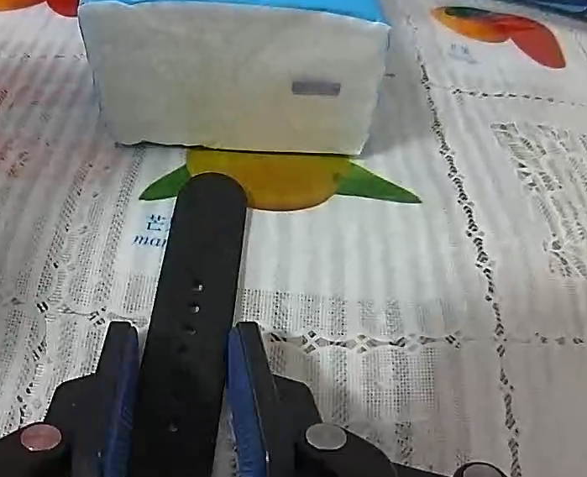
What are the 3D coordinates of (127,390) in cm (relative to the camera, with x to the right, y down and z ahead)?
(-3.2, 3.0, 9.5)

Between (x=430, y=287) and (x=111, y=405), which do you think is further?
(x=430, y=287)

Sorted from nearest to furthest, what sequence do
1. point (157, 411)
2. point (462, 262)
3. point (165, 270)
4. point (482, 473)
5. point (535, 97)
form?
point (482, 473) < point (157, 411) < point (165, 270) < point (462, 262) < point (535, 97)

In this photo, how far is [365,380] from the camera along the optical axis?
127 millimetres

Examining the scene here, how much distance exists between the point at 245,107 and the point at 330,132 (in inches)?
1.17

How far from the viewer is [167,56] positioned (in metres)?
0.138

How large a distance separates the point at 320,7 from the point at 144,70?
0.054m

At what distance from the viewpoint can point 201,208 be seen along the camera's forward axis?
0.479ft

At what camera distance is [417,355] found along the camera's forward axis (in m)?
0.133

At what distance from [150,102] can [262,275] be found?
0.063m

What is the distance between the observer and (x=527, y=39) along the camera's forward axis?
25.7cm

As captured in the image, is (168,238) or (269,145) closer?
(168,238)

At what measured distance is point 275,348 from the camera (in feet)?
0.422

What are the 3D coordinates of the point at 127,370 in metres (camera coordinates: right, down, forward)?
(-0.033, 0.027, 0.099)

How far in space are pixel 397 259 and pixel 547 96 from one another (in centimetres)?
13.7

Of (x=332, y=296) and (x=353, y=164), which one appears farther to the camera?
(x=353, y=164)

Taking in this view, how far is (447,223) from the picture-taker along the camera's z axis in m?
0.163

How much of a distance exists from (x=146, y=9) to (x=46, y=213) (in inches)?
2.66

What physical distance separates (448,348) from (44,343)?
0.106m

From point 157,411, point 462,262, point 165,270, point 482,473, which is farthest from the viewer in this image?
point 462,262

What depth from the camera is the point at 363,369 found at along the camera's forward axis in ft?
0.422

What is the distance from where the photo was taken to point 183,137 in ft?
0.537

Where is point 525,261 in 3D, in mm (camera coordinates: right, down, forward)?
(77, 8, 158)
